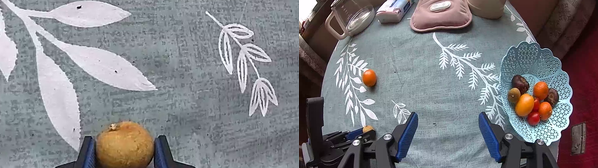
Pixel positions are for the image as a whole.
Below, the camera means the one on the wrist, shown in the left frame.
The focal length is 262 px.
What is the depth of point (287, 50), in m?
0.160
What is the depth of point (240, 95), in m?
0.149
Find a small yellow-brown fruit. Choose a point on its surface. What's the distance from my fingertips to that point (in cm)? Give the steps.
Where the fingertips would meet: at (124, 145), depth ≈ 13.1 cm
Small yellow-brown fruit: at (124, 148), depth ≈ 11.0 cm
Ahead = object depth - fingertip depth = 11.0 - 13.1 = -2.1 cm
Right of the fingertips ≈ 0.0 cm
Down from the fingertips ≈ -0.4 cm
Straight-line distance = √(ahead² + right² + down²) = √((-2.1)² + 0.0² + (-0.4)²) = 2.1 cm
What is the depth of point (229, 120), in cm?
14.6
